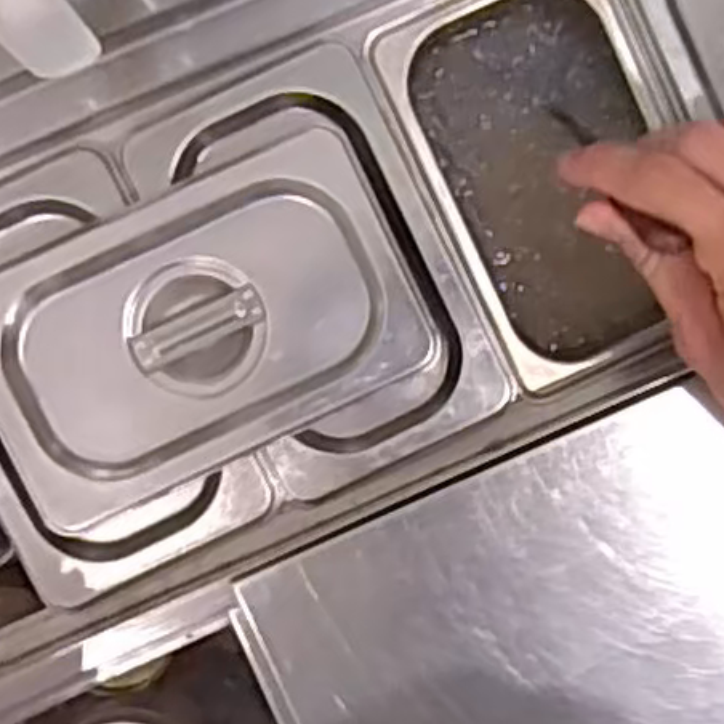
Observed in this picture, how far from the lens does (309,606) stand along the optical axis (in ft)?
1.429

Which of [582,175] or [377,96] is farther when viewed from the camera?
[377,96]

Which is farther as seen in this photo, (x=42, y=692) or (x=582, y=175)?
(x=42, y=692)

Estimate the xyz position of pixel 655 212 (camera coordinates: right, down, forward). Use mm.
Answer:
(102, -52, 376)

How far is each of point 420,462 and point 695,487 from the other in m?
0.114

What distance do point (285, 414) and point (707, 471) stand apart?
17.1 centimetres

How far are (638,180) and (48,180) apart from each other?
0.767ft

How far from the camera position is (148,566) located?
0.471 metres

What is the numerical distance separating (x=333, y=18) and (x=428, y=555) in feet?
0.719

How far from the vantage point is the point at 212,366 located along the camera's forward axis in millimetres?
449

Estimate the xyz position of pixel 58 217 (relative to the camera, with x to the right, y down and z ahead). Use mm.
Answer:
(-121, -58, 450)

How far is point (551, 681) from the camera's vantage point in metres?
0.436

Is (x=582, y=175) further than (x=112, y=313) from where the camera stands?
No

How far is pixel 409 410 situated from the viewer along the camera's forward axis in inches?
18.00

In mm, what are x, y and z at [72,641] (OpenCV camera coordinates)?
(-122, 118, 472)

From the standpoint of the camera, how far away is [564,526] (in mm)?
431

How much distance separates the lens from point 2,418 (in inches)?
17.22

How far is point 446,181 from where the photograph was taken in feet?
1.516

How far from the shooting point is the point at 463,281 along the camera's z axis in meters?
0.458

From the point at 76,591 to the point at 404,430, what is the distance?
154 millimetres

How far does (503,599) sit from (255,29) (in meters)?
0.249
